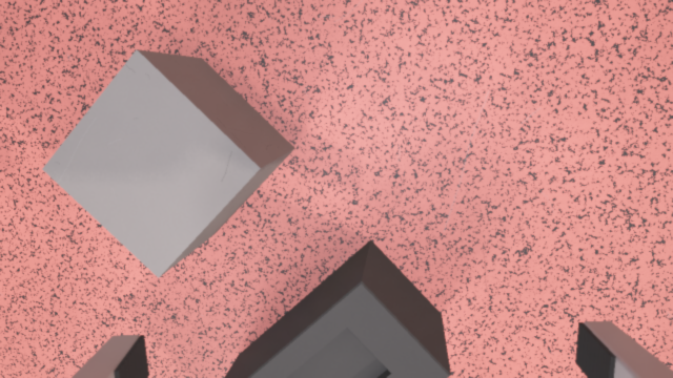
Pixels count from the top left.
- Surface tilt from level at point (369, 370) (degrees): 0
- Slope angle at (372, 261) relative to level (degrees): 90
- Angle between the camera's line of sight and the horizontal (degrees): 76
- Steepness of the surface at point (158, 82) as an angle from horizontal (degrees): 0
